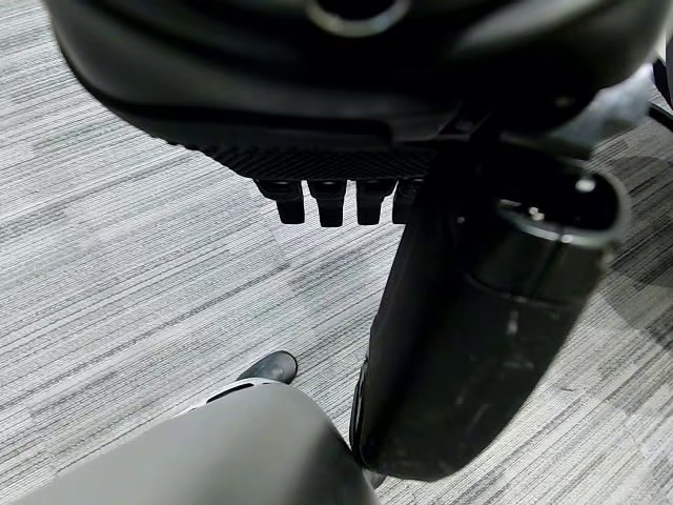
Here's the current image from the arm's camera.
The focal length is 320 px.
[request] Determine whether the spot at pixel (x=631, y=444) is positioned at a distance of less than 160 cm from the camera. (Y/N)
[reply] Y
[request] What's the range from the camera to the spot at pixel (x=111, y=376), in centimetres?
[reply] 52.4 cm
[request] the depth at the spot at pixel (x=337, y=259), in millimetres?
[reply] 640 mm
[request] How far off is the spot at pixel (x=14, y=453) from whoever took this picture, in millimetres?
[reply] 476 mm
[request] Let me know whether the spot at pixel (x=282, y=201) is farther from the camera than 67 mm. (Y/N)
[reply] Y
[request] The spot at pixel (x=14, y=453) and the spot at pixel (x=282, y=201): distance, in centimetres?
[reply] 67.7 cm
